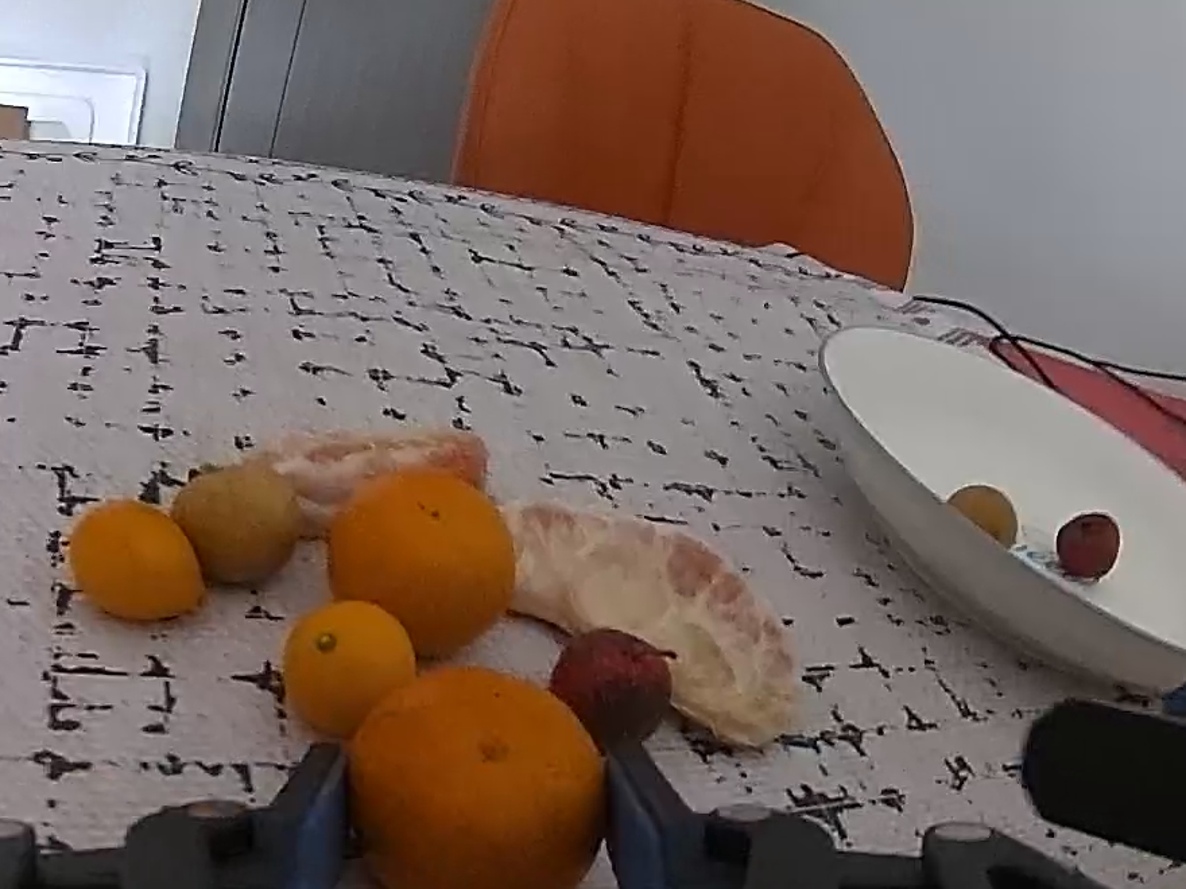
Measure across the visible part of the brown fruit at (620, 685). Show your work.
Actual size ≈ 2.4 cm
Edge pixels: (577, 636), (655, 725)
Size in pixels = √((655 - 577)² + (725 - 636)²) = 118 px
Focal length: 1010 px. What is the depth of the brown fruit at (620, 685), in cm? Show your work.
Depth = focal length · actual size / size in pixels = 1010 · 2.4 / 118 = 20.5 cm
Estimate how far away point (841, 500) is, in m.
0.324
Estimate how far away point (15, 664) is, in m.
0.174
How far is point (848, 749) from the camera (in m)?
0.218
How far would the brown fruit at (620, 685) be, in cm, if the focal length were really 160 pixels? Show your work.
Depth = focal length · actual size / size in pixels = 160 · 2.4 / 118 = 3.3 cm
